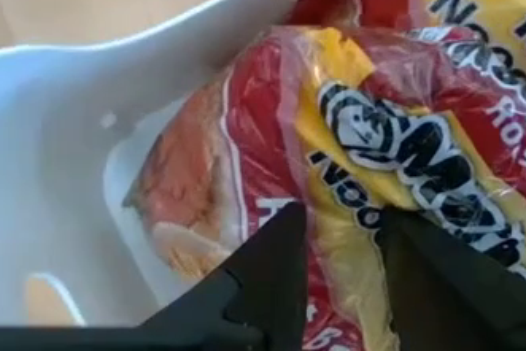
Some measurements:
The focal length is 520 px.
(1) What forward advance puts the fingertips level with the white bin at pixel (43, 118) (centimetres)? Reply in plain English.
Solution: Along the tool axis, the white bin at pixel (43, 118) sits beyond the tool tip by 3.1 cm.
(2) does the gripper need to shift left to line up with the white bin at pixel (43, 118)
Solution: yes
